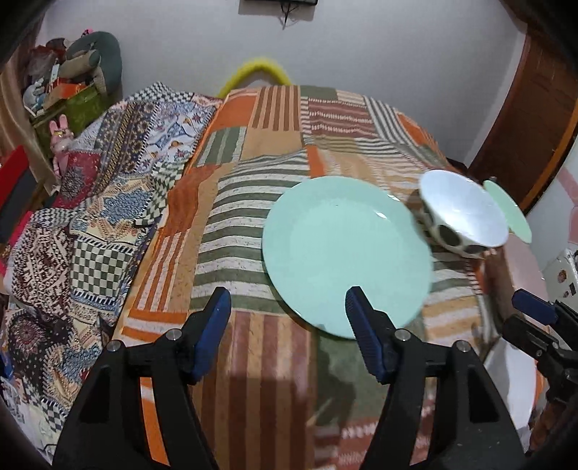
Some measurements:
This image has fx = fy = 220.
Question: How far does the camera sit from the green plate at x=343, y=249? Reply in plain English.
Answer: The depth of the green plate at x=343, y=249 is 22cm.

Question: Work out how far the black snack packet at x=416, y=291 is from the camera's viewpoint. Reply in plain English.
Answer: I don't see a black snack packet.

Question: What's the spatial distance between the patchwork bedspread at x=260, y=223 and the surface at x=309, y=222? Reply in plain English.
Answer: The vector from the patchwork bedspread at x=260, y=223 to the surface at x=309, y=222 has a length of 5cm.

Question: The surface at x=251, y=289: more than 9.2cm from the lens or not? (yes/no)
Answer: Yes

